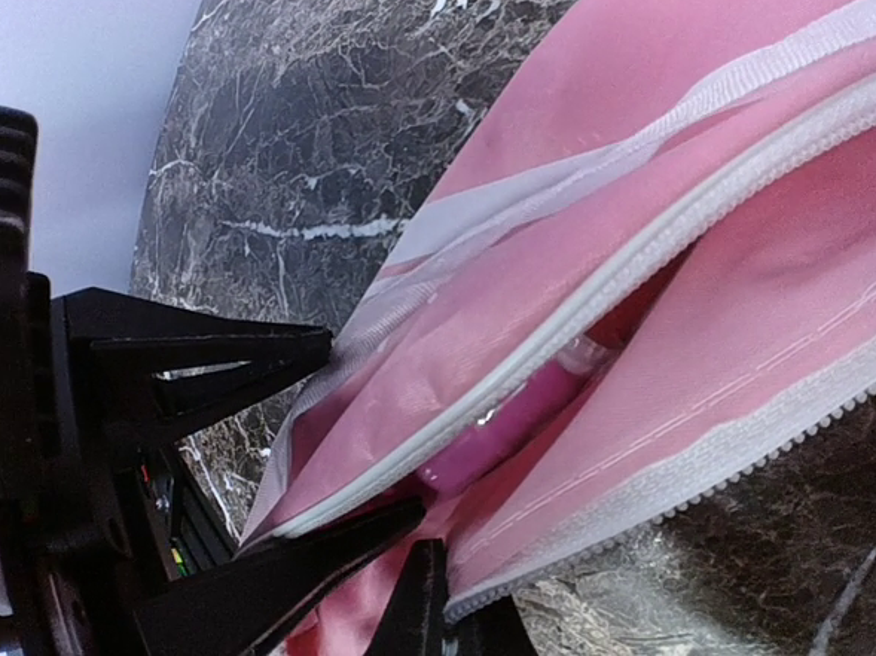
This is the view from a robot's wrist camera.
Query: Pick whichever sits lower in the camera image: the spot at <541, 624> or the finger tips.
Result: the spot at <541, 624>
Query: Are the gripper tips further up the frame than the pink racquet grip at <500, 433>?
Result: no
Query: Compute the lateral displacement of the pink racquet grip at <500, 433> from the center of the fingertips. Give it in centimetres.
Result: 1.1 centimetres to the right
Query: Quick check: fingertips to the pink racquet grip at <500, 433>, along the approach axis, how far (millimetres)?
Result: 23 millimetres
